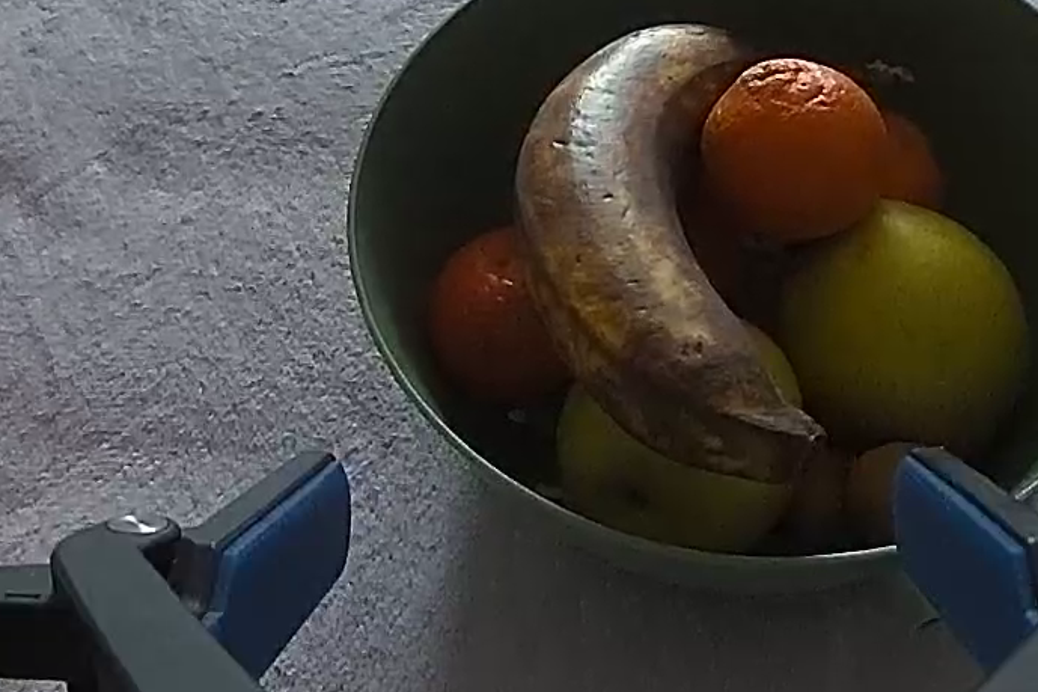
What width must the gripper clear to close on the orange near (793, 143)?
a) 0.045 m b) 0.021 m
a)

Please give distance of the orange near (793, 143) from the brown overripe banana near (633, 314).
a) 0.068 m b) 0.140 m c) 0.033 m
a)

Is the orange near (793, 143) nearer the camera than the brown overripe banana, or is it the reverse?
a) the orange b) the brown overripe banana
b)

